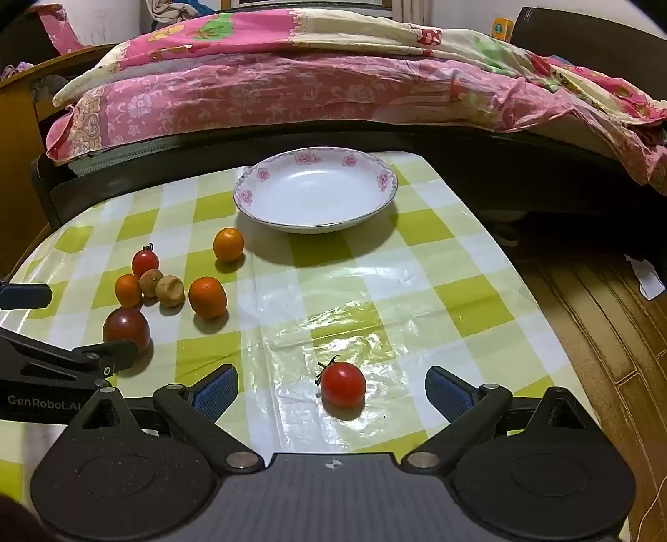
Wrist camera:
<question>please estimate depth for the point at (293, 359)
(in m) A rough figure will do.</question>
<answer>About 0.22 m.</answer>
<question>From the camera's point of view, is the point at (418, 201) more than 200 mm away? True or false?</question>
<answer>True.</answer>
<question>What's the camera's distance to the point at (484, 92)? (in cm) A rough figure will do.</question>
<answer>About 38 cm.</answer>
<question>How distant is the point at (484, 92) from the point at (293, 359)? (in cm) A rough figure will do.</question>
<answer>About 49 cm.</answer>
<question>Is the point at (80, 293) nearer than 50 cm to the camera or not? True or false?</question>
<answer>True.</answer>
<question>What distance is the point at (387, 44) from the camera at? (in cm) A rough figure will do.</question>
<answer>About 36 cm.</answer>
